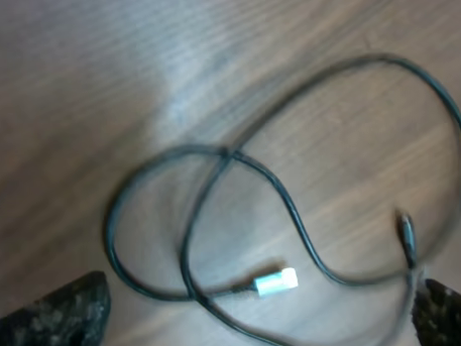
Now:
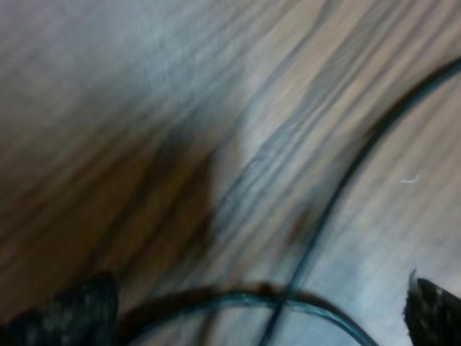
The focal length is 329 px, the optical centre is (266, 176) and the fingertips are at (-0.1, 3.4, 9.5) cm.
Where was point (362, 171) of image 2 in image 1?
[298, 102]
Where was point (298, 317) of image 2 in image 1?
[238, 174]
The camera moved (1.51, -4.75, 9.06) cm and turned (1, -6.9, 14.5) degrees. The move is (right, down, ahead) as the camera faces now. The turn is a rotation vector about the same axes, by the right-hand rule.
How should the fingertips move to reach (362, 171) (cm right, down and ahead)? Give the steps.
Same point in image 1: (298, 102)
Lens distortion: small
With the camera's turn undone = (298, 102) rotated by (-1, 6.9, -14.5) degrees = (319, 96)
Parallax in y = 96 − 171 = -75 px
Pixels from centre = 96 − 176 = -80 px
Depth = (focal length × move down − pixels from centre × move ahead) ÷ parallax = (329 × (-4.75) − (-80) × 9.06) ÷ (-75) = (-1562.75 − (-724.8)) ÷ (-75) = -837.95 ÷ (-75) = 11.2 cm
Right of the camera = (x − centre x) × depth ÷ focal length = (362 − 266) × 11.2 ÷ 329 = 3.3 cm
Down from the camera = (y − centre y) × depth ÷ focal length = (171 − 176) × 11.2 ÷ 329 = -0.2 cm
Offset = (right, down, depth) − fingertips = (3.3, -0.2, 11.2) − (-0.1, 3.4, 9.5) = (3.4, -3.6, 1.7) cm
Would closing now pinch that exact spot? no
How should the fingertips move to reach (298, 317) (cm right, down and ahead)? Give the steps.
Same point in image 1: (238, 174)
Lens distortion: small
With the camera's turn undone = (238, 174) rotated by (-1, 6.9, -14.5) degrees = (278, 182)
Parallax in y = 182 − 317 = -135 px
Pixels from centre = 182 − 176 = 6 px
Depth = (focal length × move down − pixels from centre × move ahead) ÷ parallax = (329 × (-4.75) − 6 × 9.06) ÷ (-135) = (-1562.75 − 54.36) ÷ (-135) = -1617.11 ÷ (-135) = 12.0 cm
Right of the camera = (x − centre x) × depth ÷ focal length = (298 − 266) × 12.0 ÷ 329 = 1.2 cm
Down from the camera = (y − centre y) × depth ÷ focal length = (317 − 176) × 12.0 ÷ 329 = 5.1 cm
Offset = (right, down, depth) − fingertips = (1.2, 5.1, 12.0) − (-0.1, 3.4, 9.5) = (1.3, 1.7, 2.5) cm
Would closing now pinch that exact spot? no
